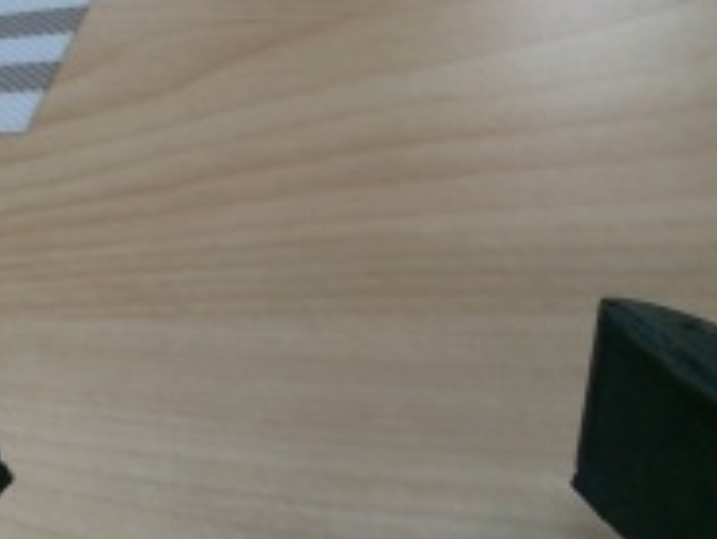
Any idea how far the spot at pixel (579, 9) is from the spot at pixel (48, 149)? Measure in centimeters. Format: JSON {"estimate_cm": 12.1}
Any idea how far the spot at pixel (691, 17) is from the spot at pixel (556, 253)? Measure in centimeters. Format: JSON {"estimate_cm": 6.5}
Any idea how far the spot at pixel (374, 451) is from the spot at pixel (587, 176)? Measure in centimeters. Format: JSON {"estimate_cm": 6.5}
What distance is the spot at pixel (691, 17) from the camera at? Measure in centimeters. Format: JSON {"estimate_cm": 18.1}
How far is the spot at pixel (579, 9) from where the picture was taken? Measure in centimeters. Format: JSON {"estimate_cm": 18.9}
Along the optical axis, what's the offset from the spot at pixel (374, 451) to the spot at pixel (587, 176)? Measure in centimeters. Format: JSON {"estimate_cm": 2.8}
From where this photo was taken, how far away is the spot at pixel (687, 277)? Measure in centimeters. Format: JSON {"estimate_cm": 14.4}
Tell me how far into the scene the spot at pixel (48, 149) sits, measured from the camera. Measure in centimeters. Format: JSON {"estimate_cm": 19.0}
